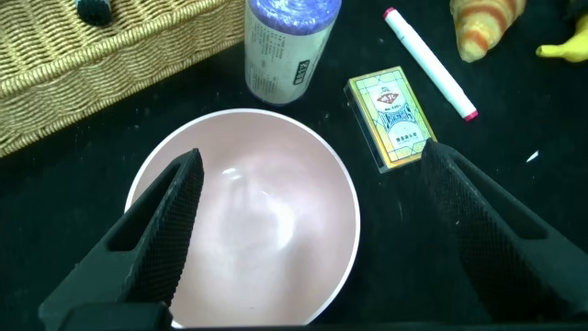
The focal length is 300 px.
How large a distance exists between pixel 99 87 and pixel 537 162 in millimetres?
437

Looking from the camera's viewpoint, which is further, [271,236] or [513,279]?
[271,236]

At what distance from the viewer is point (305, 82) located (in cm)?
26.2

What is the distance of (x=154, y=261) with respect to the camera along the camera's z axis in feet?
0.246

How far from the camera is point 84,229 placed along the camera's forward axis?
237 millimetres

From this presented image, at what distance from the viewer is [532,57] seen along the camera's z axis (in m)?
0.361

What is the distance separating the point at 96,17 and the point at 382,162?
0.953ft

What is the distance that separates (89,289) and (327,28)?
19.5 cm

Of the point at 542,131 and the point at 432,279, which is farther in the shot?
the point at 542,131

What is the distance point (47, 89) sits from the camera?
0.699ft

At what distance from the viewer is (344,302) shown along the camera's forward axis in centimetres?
24.9

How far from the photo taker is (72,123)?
0.846 feet

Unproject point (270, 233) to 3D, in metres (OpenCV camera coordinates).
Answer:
(-0.015, 0.059, 0.251)

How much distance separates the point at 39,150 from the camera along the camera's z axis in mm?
249

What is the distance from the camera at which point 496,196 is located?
3.40 inches

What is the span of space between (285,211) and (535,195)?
0.266 metres

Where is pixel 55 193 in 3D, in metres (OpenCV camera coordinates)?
(-0.191, 0.024, 0.242)

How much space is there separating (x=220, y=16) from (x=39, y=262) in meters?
0.244

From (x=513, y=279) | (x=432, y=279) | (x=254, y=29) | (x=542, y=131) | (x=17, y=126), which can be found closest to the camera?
(x=513, y=279)

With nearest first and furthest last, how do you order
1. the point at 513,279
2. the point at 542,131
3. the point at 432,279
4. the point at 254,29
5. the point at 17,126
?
1. the point at 513,279
2. the point at 254,29
3. the point at 17,126
4. the point at 432,279
5. the point at 542,131

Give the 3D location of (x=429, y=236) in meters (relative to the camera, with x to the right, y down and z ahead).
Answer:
(0.132, 0.068, 0.277)

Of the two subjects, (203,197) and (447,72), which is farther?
(447,72)

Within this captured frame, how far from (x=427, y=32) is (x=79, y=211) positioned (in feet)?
1.310
